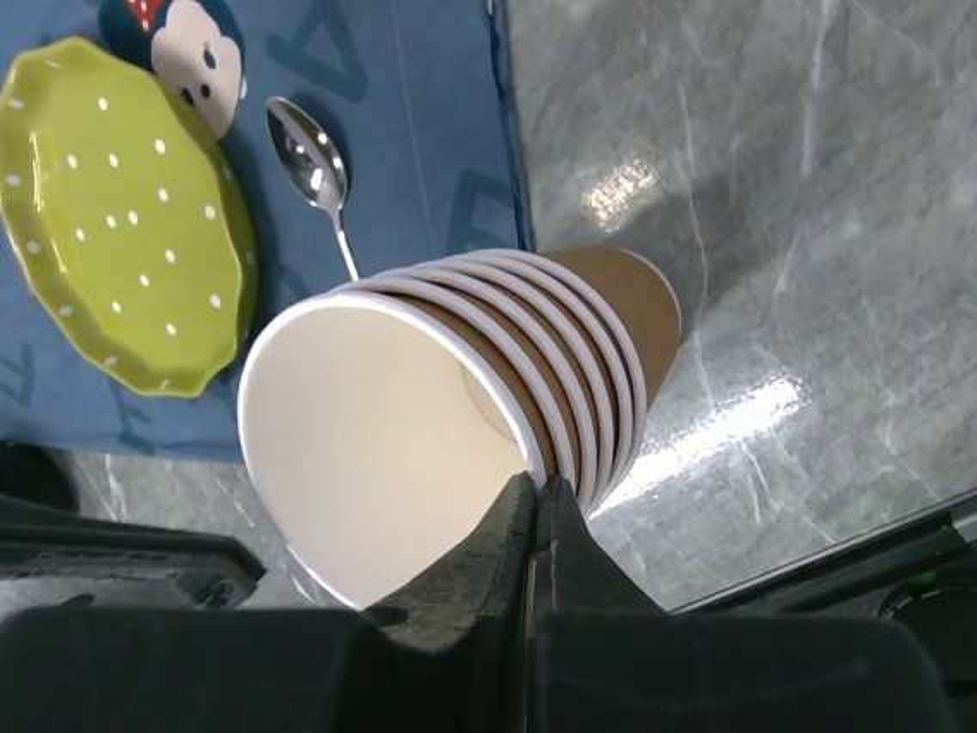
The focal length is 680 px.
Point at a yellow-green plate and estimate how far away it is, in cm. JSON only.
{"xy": [112, 207], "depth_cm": 38.9}
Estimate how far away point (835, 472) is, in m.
0.284
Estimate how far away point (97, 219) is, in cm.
39.8
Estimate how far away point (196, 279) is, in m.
0.383
